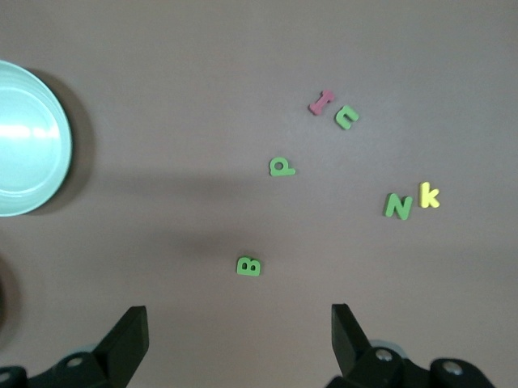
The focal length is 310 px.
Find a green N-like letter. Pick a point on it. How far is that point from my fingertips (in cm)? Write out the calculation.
Where the fingertips would meet: at (240, 309), depth ≈ 16.4 cm
Green N-like letter: at (392, 204), depth ≈ 40.8 cm
Forward = object depth - fingertip depth = 40.8 - 16.4 = 24.4 cm
Right of the fingertips ≈ 18.3 cm
Down from the fingertips ≈ -4.8 cm
Straight-line distance = √(forward² + right² + down²) = √(24.4² + 18.3² + (-4.8)²) = 30.9 cm
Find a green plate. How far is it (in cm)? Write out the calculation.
Pixel: (35, 128)
Edge pixels: (36, 77), (36, 208)
Size in pixels = 208 - 77 = 131 px
Physical size ≈ 16.5 cm
Depth = focal length · physical size / size in pixels = 310 · 16.5 / 131 = 39.0 cm
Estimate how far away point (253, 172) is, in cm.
41.7
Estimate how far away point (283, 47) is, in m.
0.397
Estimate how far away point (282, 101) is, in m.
0.405
